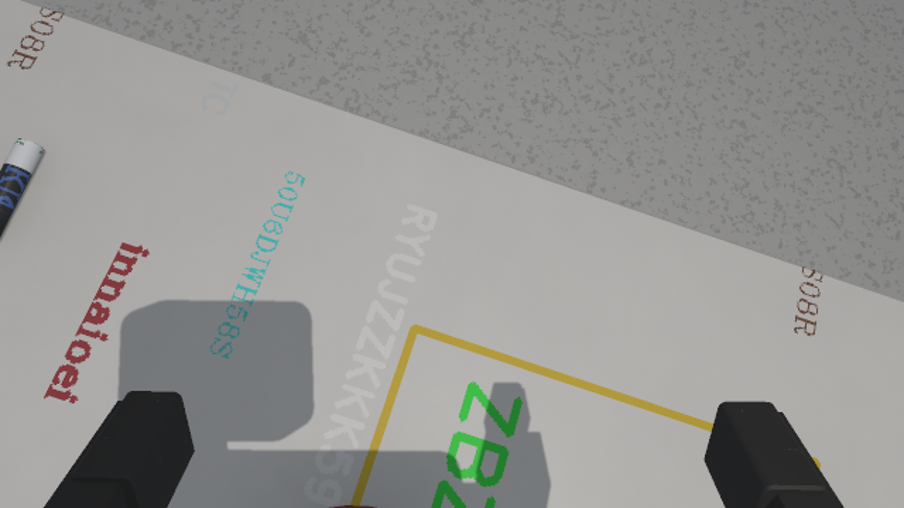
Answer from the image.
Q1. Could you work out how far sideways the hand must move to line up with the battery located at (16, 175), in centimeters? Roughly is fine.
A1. left by 18 cm

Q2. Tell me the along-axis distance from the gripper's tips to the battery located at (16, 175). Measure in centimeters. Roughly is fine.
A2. 14 cm

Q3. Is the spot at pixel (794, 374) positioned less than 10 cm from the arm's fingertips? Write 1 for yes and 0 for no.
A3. 0

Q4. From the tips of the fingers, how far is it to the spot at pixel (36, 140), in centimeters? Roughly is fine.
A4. 24 cm

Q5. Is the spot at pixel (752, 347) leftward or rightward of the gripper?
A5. right

